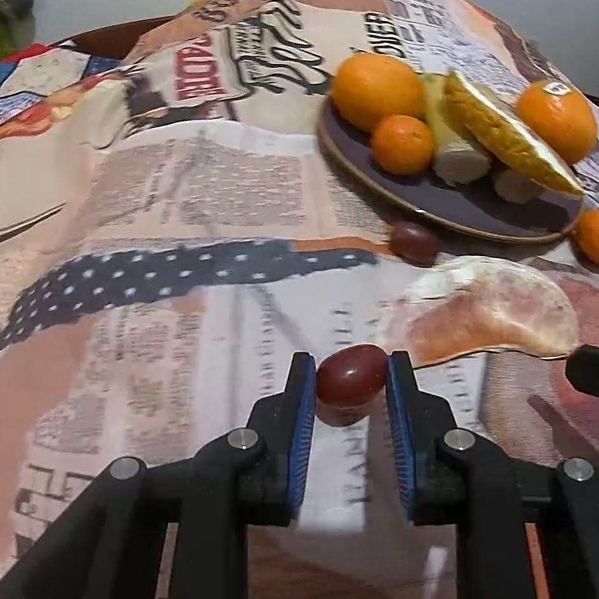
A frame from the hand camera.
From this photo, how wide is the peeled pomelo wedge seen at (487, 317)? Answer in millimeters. Roughly 43 mm.
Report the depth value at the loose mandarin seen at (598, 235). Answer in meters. Maybe 0.20 m.
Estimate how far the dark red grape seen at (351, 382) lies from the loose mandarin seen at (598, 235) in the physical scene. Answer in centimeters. It comes to 18 cm.
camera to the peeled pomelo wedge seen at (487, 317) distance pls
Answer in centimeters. Maybe 17 cm.
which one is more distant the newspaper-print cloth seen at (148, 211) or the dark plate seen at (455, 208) I think the dark plate.
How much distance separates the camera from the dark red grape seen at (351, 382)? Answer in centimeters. Roughly 12 cm from the viewpoint.
